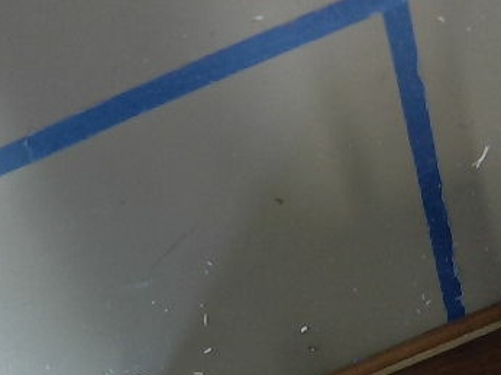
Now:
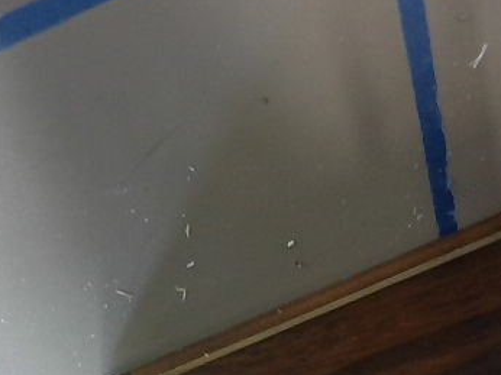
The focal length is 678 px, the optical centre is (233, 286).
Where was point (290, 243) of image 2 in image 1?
[303, 329]
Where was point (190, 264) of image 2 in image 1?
[207, 350]
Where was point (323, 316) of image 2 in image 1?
out of view
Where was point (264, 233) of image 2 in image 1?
[278, 321]
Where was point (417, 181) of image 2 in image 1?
[425, 271]
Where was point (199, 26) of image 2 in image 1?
[216, 138]
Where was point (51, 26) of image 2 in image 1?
[79, 141]
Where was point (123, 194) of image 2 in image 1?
[144, 288]
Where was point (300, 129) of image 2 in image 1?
[312, 226]
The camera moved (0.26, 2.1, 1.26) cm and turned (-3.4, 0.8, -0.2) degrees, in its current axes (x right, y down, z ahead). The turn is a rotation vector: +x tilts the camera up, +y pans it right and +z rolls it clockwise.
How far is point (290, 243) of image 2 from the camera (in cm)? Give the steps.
In image 1: (303, 329)
Lens distortion: small
With the camera's turn undone = (303, 329) rotated by (3.4, -0.8, 0.2) degrees = (293, 289)
Shift in y = 289 - 243 = 46 px
Pixels from centre = 289 - 286 = 3 px
Depth = (focal length * move down - pixels from centre * move ahead) / shift = (678 * 2.1 - 3 * 1.26) / 46 = (1423.8 - 3.78) / 46 = 1420.02 / 46 = 30.9 cm
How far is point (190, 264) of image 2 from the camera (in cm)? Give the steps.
In image 1: (207, 350)
Lens distortion: small
With the camera's turn undone = (207, 350) rotated by (3.4, -0.8, 0.2) degrees = (197, 310)
Shift in y = 310 - 264 = 46 px
Pixels from centre = 310 - 286 = 24 px
Depth = (focal length * move down - pixels from centre * move ahead) / shift = (678 * 2.1 - 24 * 1.26) / 46 = (1423.8 - 30.24) / 46 = 1393.56 / 46 = 30.3 cm
